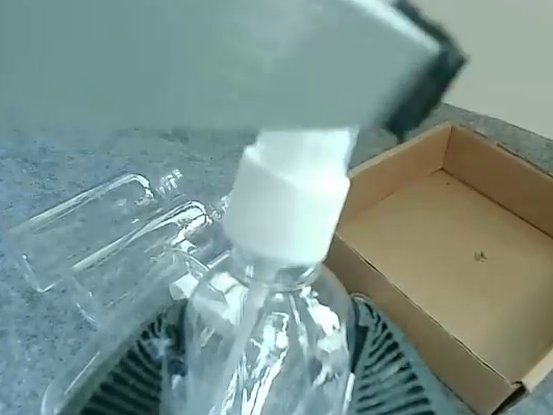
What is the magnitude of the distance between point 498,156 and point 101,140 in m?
0.30

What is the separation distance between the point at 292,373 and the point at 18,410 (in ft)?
0.59

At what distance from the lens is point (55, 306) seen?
0.873 ft

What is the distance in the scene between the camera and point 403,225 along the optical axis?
0.33 meters

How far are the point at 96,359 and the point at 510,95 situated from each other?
0.39 meters

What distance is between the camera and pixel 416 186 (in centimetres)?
35.7

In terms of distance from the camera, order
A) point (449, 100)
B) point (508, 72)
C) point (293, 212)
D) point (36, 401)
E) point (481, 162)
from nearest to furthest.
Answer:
1. point (293, 212)
2. point (36, 401)
3. point (481, 162)
4. point (508, 72)
5. point (449, 100)

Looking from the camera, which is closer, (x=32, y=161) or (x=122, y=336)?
(x=122, y=336)

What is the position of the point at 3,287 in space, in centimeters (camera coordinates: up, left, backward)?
(-4.6, 15.8, -27.4)

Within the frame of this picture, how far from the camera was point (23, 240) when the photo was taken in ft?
0.99

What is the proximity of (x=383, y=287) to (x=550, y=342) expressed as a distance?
105 mm

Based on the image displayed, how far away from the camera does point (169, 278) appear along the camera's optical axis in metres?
0.28

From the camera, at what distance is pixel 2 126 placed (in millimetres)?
388

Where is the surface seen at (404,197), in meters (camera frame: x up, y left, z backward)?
(0.007, -0.095, -0.347)

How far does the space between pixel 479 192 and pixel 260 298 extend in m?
0.30

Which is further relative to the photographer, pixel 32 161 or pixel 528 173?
pixel 32 161

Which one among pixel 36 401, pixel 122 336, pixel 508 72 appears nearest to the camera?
pixel 36 401

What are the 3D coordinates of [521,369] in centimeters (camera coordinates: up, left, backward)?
(-8.7, -13.2, -24.9)

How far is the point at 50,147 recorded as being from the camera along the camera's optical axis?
0.37 meters

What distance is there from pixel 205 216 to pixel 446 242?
0.541ft

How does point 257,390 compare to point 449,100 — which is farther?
point 449,100

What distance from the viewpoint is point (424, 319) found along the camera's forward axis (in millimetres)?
232

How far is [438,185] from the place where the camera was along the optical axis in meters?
0.36
